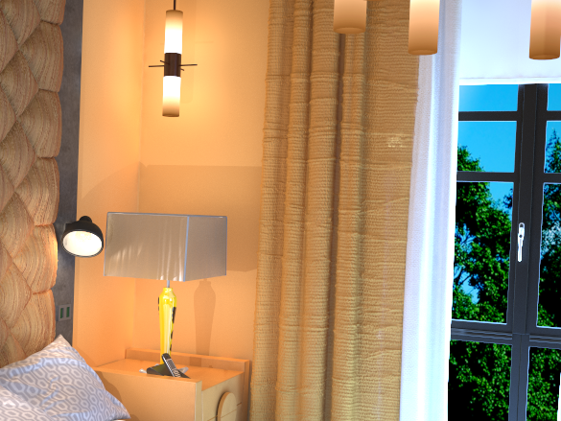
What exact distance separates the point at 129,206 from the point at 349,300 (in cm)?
133

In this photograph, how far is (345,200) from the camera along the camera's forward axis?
405cm

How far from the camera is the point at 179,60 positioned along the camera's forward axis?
4.33m

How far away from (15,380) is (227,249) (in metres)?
1.50

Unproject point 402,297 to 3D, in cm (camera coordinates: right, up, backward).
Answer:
(57, -41, -402)

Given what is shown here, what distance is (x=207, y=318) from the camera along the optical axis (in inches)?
177

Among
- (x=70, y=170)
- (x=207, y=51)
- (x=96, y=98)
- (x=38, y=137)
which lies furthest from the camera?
(x=207, y=51)

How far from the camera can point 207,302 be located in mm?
4488

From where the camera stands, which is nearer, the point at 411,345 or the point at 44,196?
the point at 44,196

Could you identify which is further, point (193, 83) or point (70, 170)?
point (193, 83)

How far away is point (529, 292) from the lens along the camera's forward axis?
4.22 metres

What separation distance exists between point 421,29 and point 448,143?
1.52 metres

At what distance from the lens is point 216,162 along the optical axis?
4.48m

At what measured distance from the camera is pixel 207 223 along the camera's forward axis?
398 cm

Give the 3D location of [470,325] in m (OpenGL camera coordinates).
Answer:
(0.95, -0.58, -4.30)

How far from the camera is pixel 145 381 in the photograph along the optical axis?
382cm

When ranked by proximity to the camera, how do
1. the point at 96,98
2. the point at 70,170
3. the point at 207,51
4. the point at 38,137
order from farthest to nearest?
the point at 207,51
the point at 96,98
the point at 70,170
the point at 38,137

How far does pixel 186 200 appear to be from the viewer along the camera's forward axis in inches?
178

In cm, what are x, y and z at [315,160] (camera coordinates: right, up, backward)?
(17, 24, -407)

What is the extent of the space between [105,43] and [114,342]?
1547mm

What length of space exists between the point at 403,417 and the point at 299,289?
2.53 ft

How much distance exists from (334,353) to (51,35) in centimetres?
194

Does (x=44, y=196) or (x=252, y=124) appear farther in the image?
(x=252, y=124)
